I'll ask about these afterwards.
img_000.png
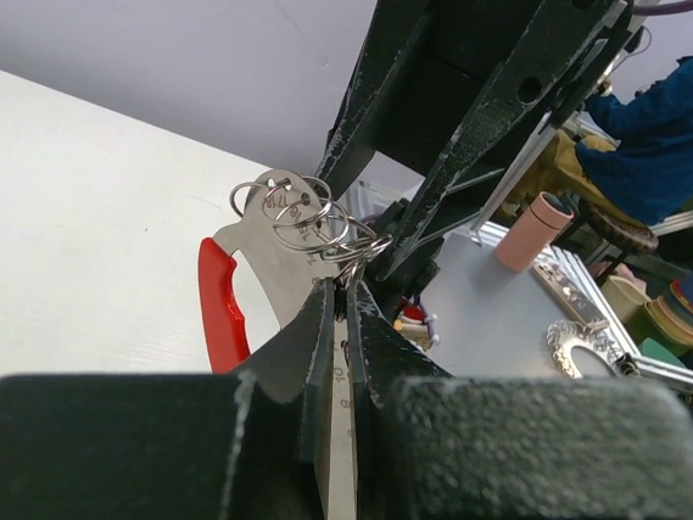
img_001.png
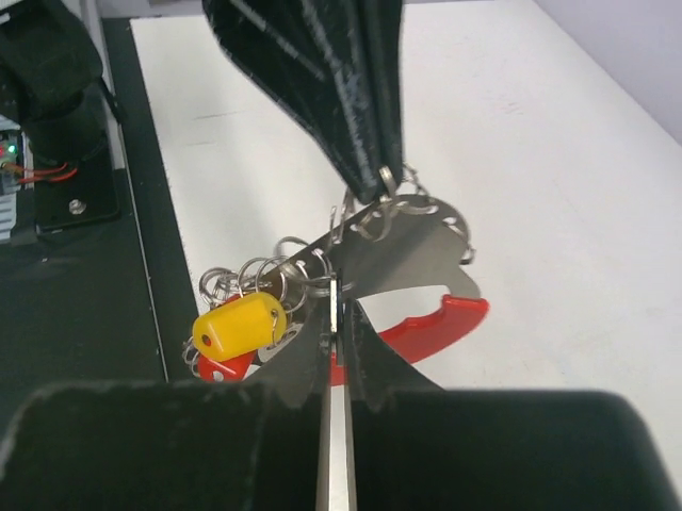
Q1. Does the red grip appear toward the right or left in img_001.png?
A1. Right.

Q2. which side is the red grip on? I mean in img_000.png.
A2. Left.

